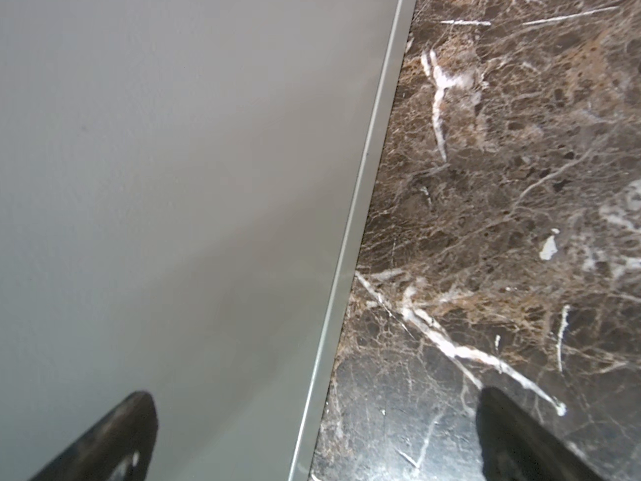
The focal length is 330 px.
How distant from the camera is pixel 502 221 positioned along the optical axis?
0.176 metres

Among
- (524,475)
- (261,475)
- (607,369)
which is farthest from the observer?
(261,475)

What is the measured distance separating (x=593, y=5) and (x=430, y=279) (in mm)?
155

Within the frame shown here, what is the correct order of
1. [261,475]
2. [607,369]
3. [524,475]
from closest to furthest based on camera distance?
1. [524,475]
2. [607,369]
3. [261,475]

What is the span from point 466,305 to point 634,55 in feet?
0.447

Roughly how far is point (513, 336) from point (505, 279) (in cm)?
2.6

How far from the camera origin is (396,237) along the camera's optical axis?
20.6cm

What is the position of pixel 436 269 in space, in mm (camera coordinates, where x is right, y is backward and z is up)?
(65, -190, -15)

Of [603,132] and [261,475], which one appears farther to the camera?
[261,475]

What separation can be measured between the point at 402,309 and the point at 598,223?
0.332ft

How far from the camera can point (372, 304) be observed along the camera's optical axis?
0.208 metres

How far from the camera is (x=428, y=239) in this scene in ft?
0.639

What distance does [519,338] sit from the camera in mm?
167

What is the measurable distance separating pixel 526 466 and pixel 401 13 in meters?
0.225

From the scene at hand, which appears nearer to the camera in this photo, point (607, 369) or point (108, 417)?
point (108, 417)

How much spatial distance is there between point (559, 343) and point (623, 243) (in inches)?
1.97

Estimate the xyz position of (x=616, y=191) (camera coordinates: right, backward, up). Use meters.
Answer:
(0.135, -0.153, 0.021)

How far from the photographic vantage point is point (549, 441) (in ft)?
0.248

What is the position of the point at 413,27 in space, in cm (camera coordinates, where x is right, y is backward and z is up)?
(6.2, -21.5, 13.4)

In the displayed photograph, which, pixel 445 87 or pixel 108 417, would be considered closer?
pixel 108 417

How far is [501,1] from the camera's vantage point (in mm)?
188

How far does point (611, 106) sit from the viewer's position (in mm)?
156

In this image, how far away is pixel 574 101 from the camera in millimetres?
164
